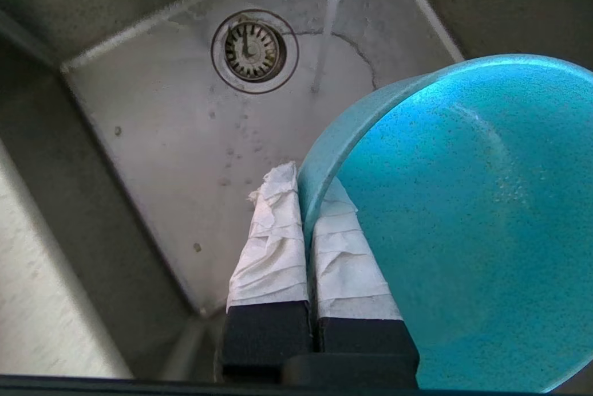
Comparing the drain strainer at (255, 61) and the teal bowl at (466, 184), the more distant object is the drain strainer.
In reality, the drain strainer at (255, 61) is 11.5 cm wide.
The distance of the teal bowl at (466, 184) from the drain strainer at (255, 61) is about 37.2 cm.
